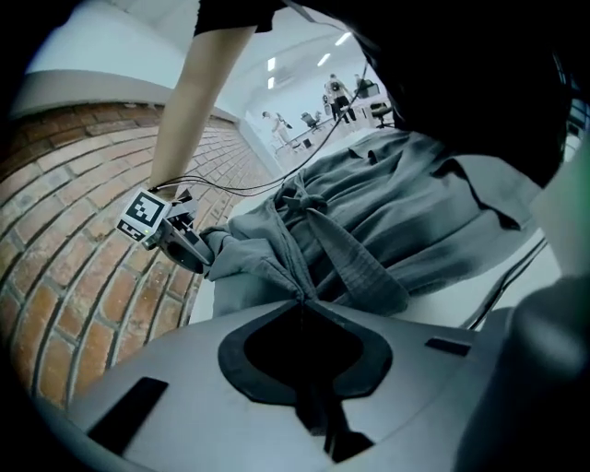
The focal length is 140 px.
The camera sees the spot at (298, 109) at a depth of 312.0 cm.
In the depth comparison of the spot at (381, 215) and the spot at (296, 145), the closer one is the spot at (381, 215).
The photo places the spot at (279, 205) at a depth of 26.9 cm.
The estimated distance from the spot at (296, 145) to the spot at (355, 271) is 461.1 cm.
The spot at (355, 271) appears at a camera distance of 11.8 cm.
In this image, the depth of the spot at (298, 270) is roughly 13.6 cm.
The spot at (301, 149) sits 387.7 cm from the camera.
